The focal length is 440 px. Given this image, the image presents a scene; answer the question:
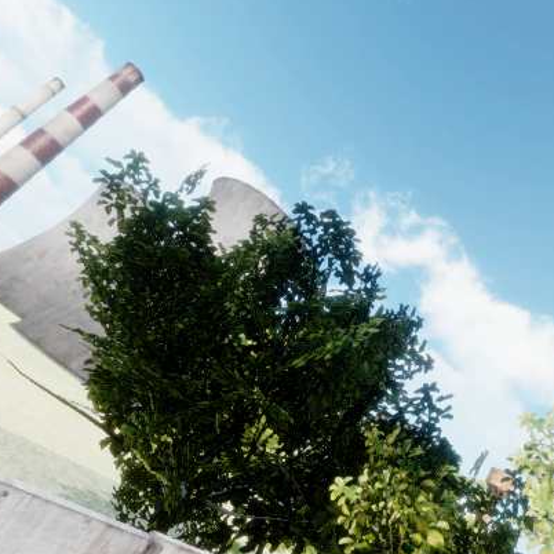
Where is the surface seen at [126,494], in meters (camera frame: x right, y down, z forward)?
(-2.77, 4.13, 8.51)

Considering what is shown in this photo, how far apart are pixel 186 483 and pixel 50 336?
69.1 meters

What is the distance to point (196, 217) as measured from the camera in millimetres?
8365

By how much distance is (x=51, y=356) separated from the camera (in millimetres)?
66173

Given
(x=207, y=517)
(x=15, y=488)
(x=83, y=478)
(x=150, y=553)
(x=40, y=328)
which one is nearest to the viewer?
(x=15, y=488)

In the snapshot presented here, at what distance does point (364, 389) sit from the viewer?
10177mm

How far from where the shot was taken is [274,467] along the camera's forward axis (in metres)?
7.37

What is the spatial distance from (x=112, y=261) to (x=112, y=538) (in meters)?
3.63

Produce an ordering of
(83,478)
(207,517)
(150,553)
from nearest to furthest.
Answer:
(150,553) → (207,517) → (83,478)

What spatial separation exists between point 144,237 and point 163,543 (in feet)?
15.1

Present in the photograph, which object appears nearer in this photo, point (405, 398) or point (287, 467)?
point (287, 467)

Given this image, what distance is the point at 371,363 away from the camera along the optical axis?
8307 millimetres

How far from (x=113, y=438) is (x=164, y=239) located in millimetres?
4181

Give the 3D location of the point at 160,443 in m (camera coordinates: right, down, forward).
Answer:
(-1.91, 2.86, 7.64)

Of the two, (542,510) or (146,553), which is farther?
(146,553)

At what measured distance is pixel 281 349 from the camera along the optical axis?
8.48m

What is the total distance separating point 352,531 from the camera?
493cm

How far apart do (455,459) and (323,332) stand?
10541 mm

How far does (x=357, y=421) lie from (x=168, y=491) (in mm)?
3057

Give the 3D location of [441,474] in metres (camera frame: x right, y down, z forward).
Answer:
(5.67, 6.80, 14.06)

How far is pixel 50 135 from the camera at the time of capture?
6324cm

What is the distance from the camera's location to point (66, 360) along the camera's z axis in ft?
217

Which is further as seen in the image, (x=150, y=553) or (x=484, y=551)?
(x=484, y=551)
